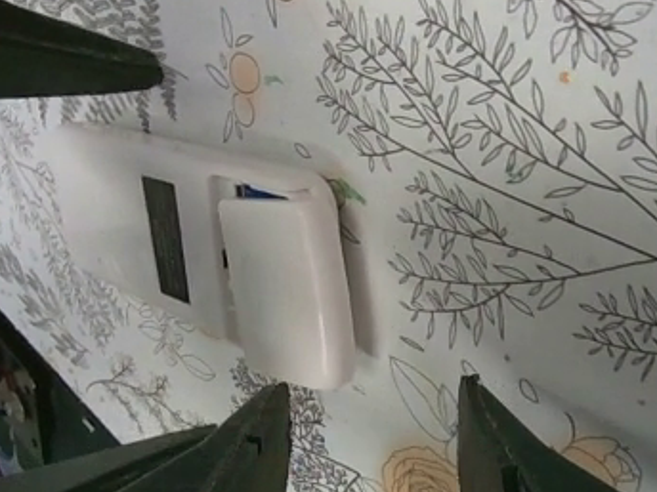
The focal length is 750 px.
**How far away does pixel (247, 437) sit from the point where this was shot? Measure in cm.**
about 11.0 cm

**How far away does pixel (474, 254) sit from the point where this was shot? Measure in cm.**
about 16.3 cm

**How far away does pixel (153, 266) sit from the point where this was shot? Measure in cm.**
about 23.4 cm

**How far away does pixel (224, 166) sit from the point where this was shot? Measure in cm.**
about 19.9 cm

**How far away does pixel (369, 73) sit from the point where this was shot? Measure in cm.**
about 17.3 cm

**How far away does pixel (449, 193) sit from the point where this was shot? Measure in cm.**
about 16.4 cm

